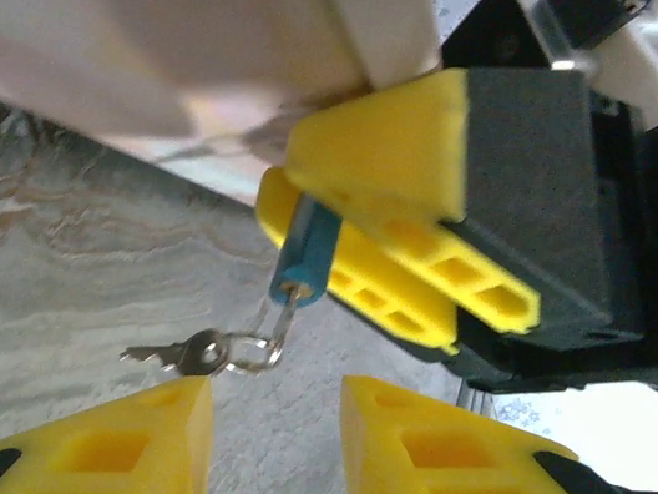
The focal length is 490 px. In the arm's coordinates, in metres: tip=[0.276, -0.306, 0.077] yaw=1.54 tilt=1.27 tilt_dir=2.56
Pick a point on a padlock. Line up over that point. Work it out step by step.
Padlock: at (308, 253)
Spot straight below the gripper: (64, 420)
Offset right in the picture ≈ 0.001 m
Offset up in the picture ≈ 0.030 m
Picture right, in the arm's axes = (cos(yaw), sin(yaw)) = (cos(1.54), sin(1.54)) = (0.031, 1.000)
Picture up, in the arm's axes = (-sin(yaw), cos(yaw)) = (-1.000, 0.031)
Move = offset right × picture right + offset up × picture up = 0.001 × (0.031, 1.000) + 0.030 × (-1.000, 0.031) = (-0.030, 0.002) m
New position = tip + move = (0.276, -0.306) + (-0.030, 0.002) = (0.246, -0.304) m
Length of the move = √((-0.030)² + 0.002²) = 0.030 m
Lined up already (within 0.02 m)? 0.030 ≥ 0.02, so no
